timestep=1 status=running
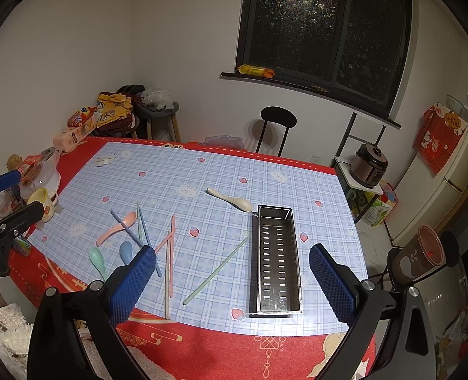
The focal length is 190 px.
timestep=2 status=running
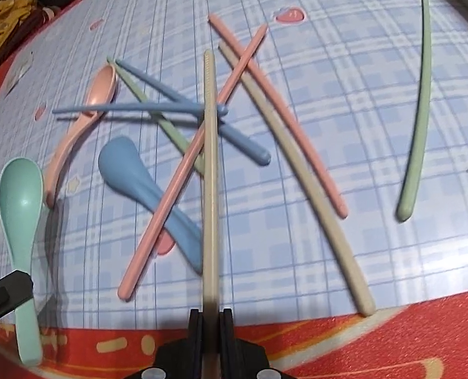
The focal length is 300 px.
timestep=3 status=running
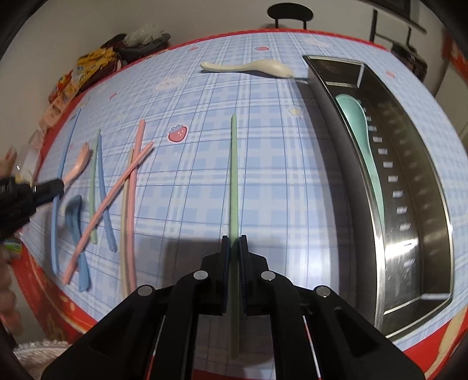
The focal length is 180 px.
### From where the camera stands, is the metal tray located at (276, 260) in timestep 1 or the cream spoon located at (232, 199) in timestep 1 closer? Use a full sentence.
Comparing the metal tray located at (276, 260) in timestep 1 with the cream spoon located at (232, 199) in timestep 1, the nearer to the camera is the metal tray.

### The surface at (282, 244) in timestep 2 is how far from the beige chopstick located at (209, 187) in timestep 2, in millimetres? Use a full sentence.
The distance of the beige chopstick located at (209, 187) in timestep 2 from the surface at (282, 244) in timestep 2 is about 49 mm.

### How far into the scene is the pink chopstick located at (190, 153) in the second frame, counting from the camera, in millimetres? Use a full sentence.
From the lens, the pink chopstick located at (190, 153) in the second frame is about 190 mm away.

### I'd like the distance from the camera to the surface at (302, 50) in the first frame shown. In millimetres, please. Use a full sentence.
The scene depth at the surface at (302, 50) in the first frame shown is 1045 mm.

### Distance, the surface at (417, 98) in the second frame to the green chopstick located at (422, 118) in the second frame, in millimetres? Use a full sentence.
In the real scene, the surface at (417, 98) in the second frame and the green chopstick located at (422, 118) in the second frame are separated by 17 mm, point to point.

